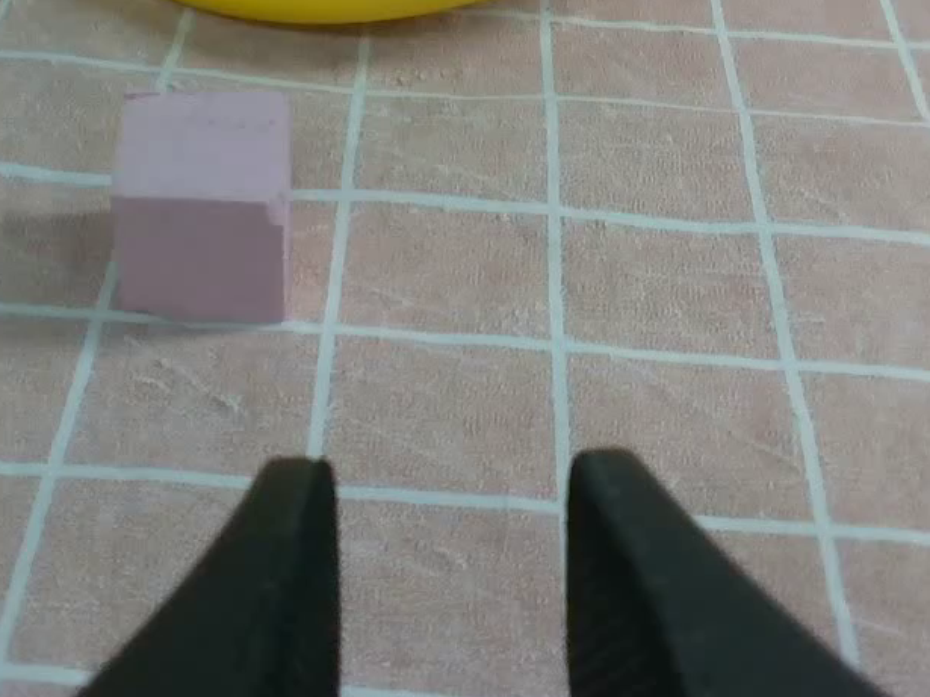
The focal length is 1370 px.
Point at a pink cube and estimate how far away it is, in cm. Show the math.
Pixel: (201, 179)
Edge pixels: (201, 92), (201, 319)
Apparent size = 319 − 92 = 227 px
Physical size ≈ 4.8 cm
Distance from the camera = focal length × physical size ÷ apparent size = 1370 × 4.8 ÷ 227 = 29.0 cm
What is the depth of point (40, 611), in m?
0.24
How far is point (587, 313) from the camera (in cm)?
29.7
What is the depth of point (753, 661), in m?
0.08
